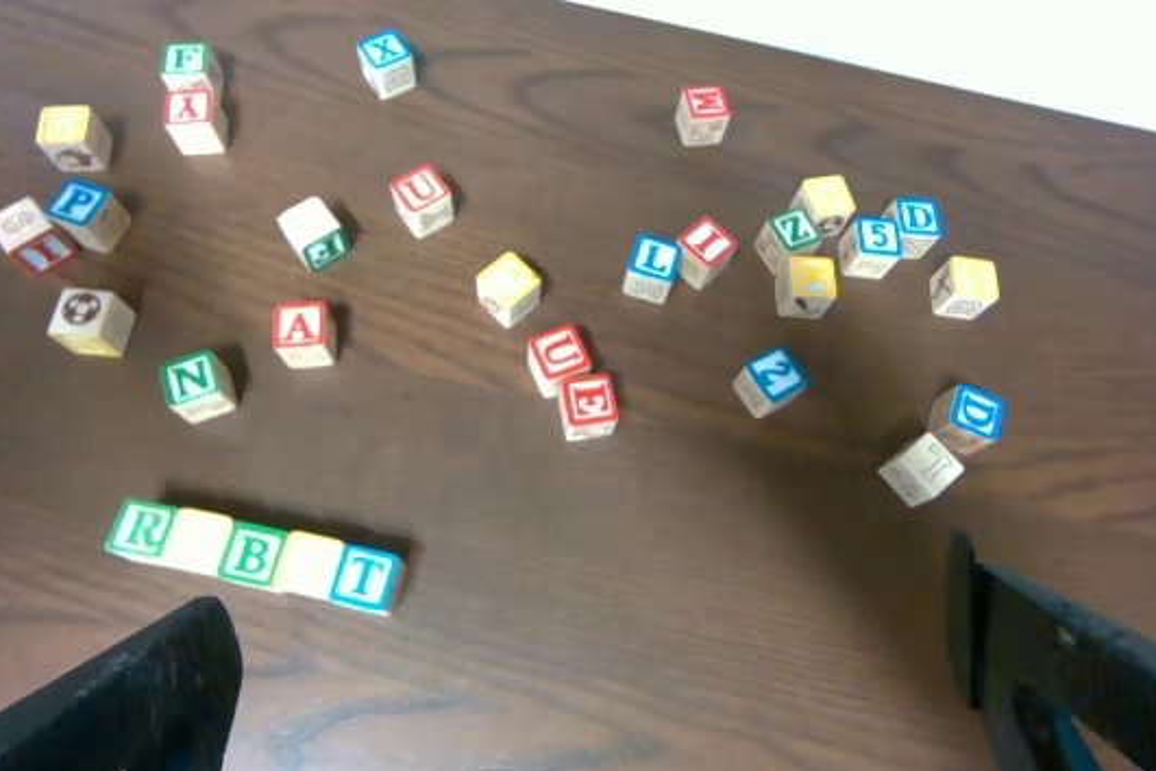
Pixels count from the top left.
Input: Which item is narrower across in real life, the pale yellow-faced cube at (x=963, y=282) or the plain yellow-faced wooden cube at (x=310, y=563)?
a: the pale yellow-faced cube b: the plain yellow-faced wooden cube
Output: b: the plain yellow-faced wooden cube
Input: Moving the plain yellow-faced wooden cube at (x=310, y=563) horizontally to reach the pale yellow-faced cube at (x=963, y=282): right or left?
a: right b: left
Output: a: right
